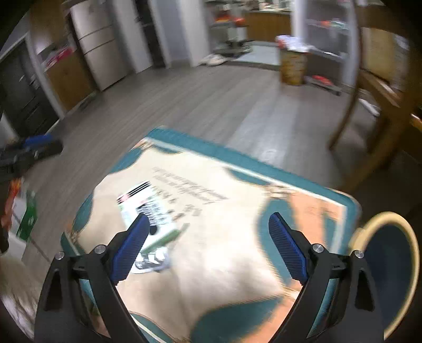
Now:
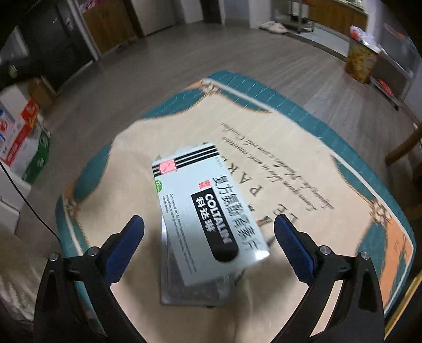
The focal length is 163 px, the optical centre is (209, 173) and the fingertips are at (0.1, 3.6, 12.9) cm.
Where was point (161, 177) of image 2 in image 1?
[121, 204]
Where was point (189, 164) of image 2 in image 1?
[135, 194]
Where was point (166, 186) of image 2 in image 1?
[124, 207]
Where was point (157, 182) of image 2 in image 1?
[120, 207]
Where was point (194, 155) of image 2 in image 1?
[137, 189]
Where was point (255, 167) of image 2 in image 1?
[171, 188]
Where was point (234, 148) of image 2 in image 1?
[160, 180]
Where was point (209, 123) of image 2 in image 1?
[146, 168]
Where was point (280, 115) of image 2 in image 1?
[188, 152]
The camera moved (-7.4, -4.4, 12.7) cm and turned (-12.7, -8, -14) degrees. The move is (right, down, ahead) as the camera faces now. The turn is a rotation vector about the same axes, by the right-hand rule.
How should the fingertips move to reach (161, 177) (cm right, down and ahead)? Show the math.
Same point in image 1: (121, 204)
Lens distortion: large, but it has little effect on this depth
Corrected for the turn = (121, 204) rotated by (12.7, 8, 14) degrees = (148, 149)
Parallax in y = 149 - 177 = -28 px
Pixels from centre = 149 - 173 = -24 px
Depth = (focal length * move down - pixels from centre * move ahead) / parallax = (163 * (-4.4) - (-24) * 12.7) / (-28) = (-717.2 - (-304.8)) / (-28) = -412.4 / (-28) = 14.7 cm
Right of the camera ~ -4.5 cm
Down from the camera ~ 0.5 cm
From the fingertips = (right, down, depth) - fingertips = (-4.5, 0.5, 14.7) - (0.1, 3.6, 12.9) = (-4.6, -3.1, 1.8) cm
Between the fingers? no
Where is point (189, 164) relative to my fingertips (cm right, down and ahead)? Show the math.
Same point in image 1: (135, 194)
Lens distortion: too large to triangulate
Depth by eye ~ 15.5 cm
Right of the camera = (x - centre x) * depth / focal length = (189 - 209) * 15.5 / 163 = -1.9 cm
Down from the camera = (y - centre y) * depth / focal length = (164 - 173) * 15.5 / 163 = -0.9 cm
From the fingertips = (right, down, depth) - fingertips = (-1.9, -0.9, 15.5) - (0.1, 3.6, 12.9) = (-2.0, -4.5, 2.6) cm
Between the fingers? no
